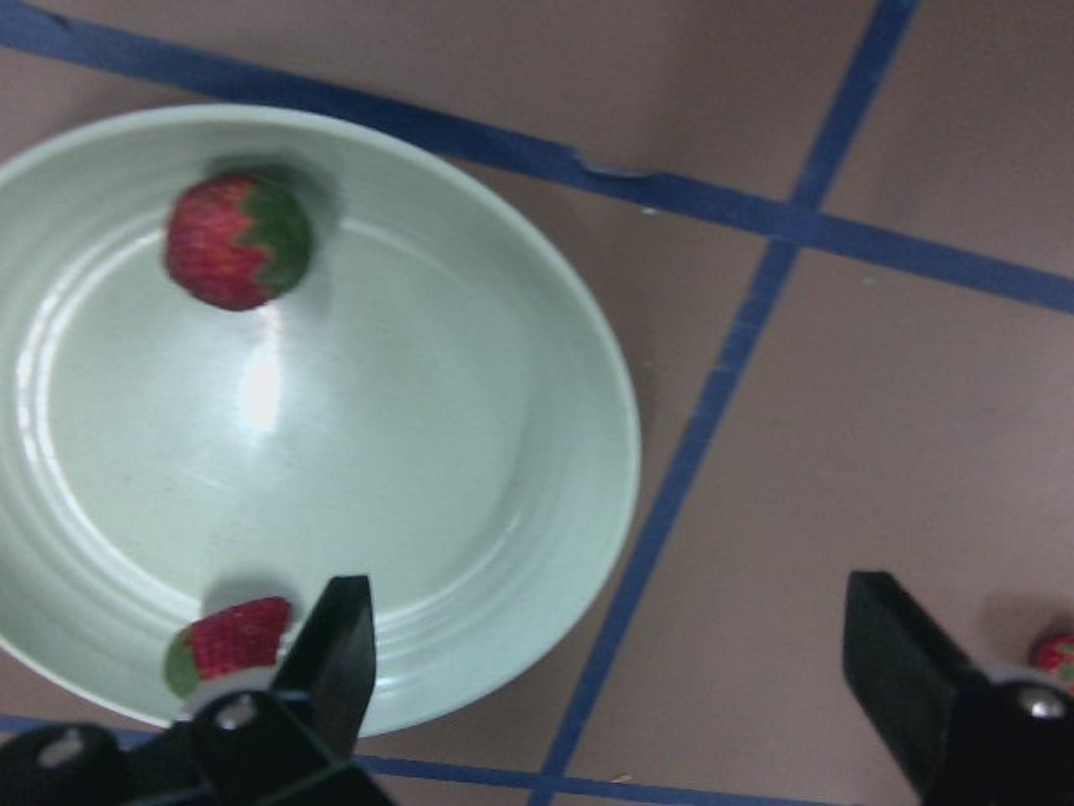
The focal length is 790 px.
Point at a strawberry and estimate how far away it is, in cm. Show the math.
Pixel: (240, 239)
Edges: (238, 173), (238, 309)
Size in the image = 309 - 173 = 136 px
Physical size ≈ 3.2 cm
Distance = focal length · physical size / size in the image = 790 · 3.2 / 136 = 18.6 cm
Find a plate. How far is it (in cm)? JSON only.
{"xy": [415, 423], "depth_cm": 21.8}
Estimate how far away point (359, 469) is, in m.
0.23
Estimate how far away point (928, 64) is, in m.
0.18
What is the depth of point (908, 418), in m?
0.23
